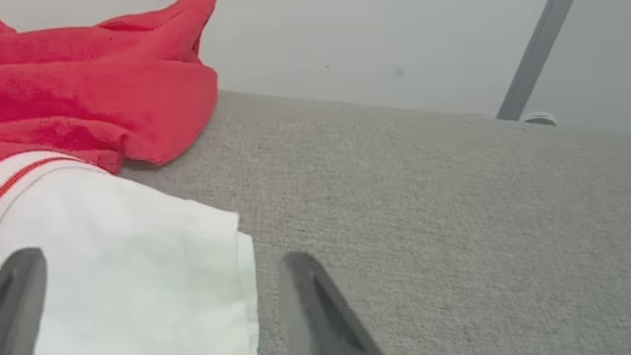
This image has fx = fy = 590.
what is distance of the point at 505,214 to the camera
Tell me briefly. Estimated at 0.33m.
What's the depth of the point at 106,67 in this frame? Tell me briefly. I'd estimate 0.31m.
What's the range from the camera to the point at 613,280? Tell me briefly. Maybe 0.30m.
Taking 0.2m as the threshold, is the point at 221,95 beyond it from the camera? Yes
